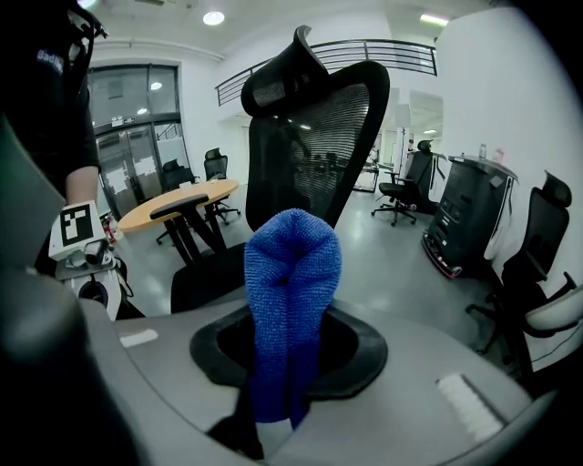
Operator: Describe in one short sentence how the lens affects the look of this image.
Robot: The wide-angle lens bends straight lines and leaves the corners dark.
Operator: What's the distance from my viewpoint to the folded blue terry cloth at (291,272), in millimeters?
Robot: 83
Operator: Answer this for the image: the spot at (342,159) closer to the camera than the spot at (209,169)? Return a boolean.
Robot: true
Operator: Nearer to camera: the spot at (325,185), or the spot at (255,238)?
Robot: spot at (255,238)
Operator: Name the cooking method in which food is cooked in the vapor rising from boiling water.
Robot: Steaming
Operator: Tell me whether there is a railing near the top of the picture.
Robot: Yes, there is.
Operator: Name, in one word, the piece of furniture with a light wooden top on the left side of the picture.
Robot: Table
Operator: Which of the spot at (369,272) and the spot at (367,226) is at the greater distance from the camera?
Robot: spot at (367,226)
